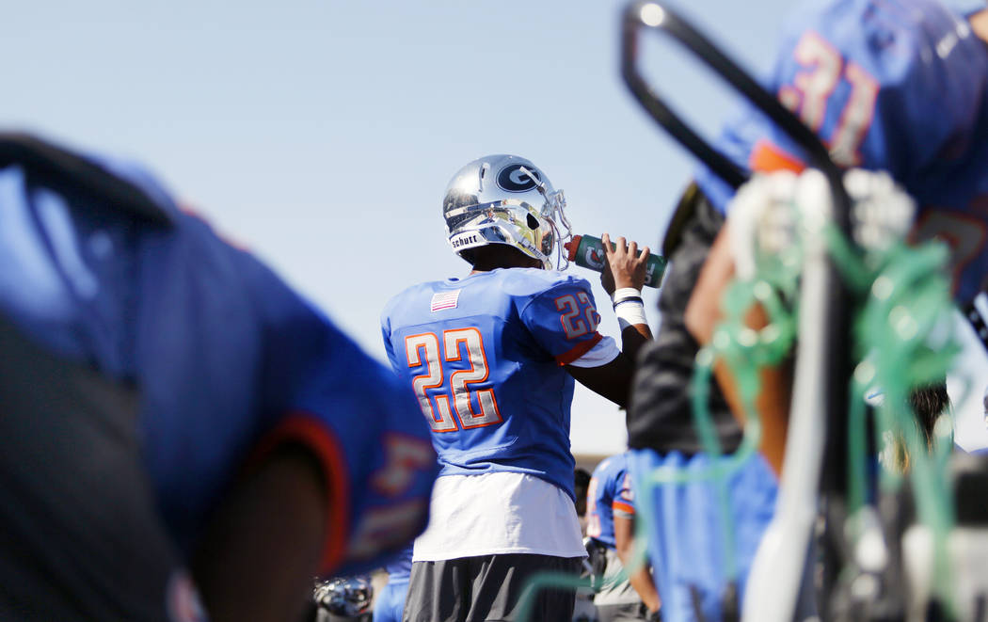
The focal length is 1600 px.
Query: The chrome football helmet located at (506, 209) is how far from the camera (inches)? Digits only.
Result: 149.9
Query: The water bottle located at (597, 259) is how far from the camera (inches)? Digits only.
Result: 158.3
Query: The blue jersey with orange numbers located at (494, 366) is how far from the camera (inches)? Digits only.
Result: 133.5
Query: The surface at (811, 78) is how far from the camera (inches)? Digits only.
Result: 82.1
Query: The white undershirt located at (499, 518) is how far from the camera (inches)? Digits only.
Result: 131.9
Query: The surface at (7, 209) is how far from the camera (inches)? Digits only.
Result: 73.8
